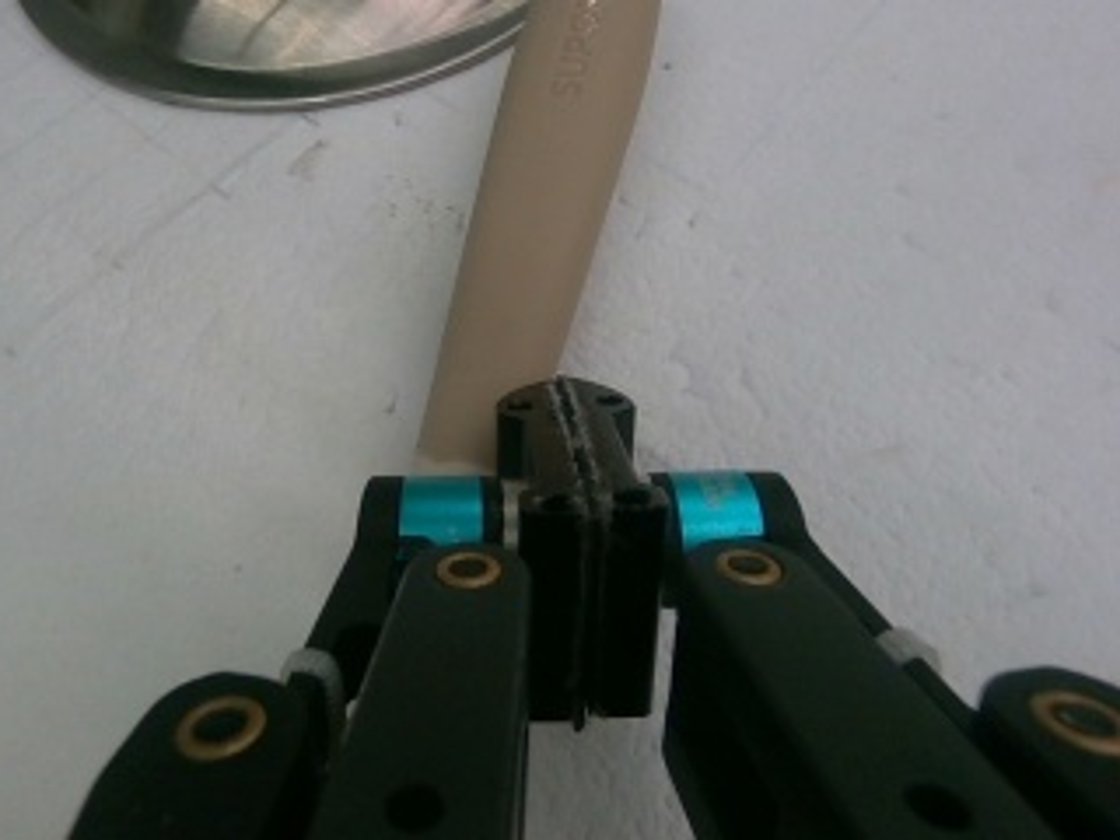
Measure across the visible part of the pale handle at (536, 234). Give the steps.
Actual span: about 1.9 cm
Edge pixels: (474, 219), (593, 249)
Apparent span = sqrt((593 - 474)^2 + (249 - 219)^2) = 123 px
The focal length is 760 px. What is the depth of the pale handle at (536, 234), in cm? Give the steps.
Depth = focal length * actual span / apparent span = 760 * 1.9 / 123 = 11.7 cm
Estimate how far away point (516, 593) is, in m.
0.066
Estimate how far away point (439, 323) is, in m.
0.131
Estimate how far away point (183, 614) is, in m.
0.111
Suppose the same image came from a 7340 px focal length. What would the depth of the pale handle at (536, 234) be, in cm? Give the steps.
Depth = focal length * actual span / apparent span = 7340 * 1.9 / 123 = 113.4 cm
